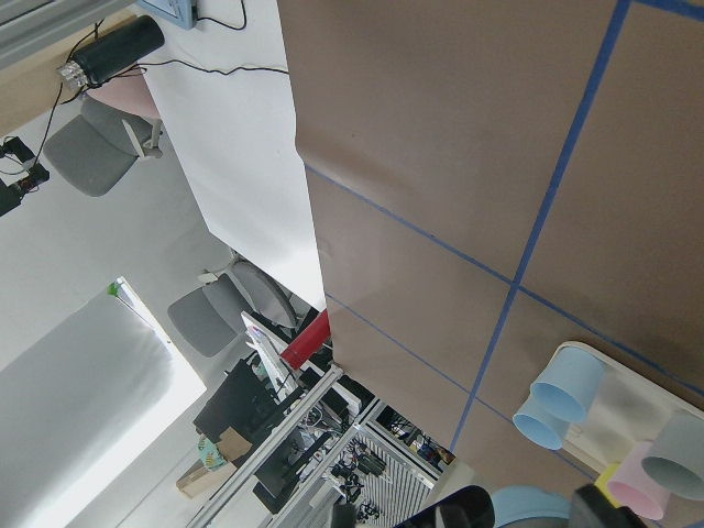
**If the robot must leave behind whichever item appears nearer the top of the photo, which of the pale pink IKEA cup near 631,486 or the blue cup near 565,387 does it take?
(A) the pale pink IKEA cup (B) the blue cup**
A

**Would the blue cup near 565,387 have to move rightward in the picture to reach its centre?
(A) yes (B) no**
B

**If someone accidentally deleted half the image and the pale pink IKEA cup near 631,486 survived, which half went, right or left?
(A) right (B) left**
B

**If objects were handed over in order from the top of the image to the bottom, which of the blue cup near 565,387 or the pale pink IKEA cup near 631,486 would be handed over first?
(A) the pale pink IKEA cup (B) the blue cup**
B

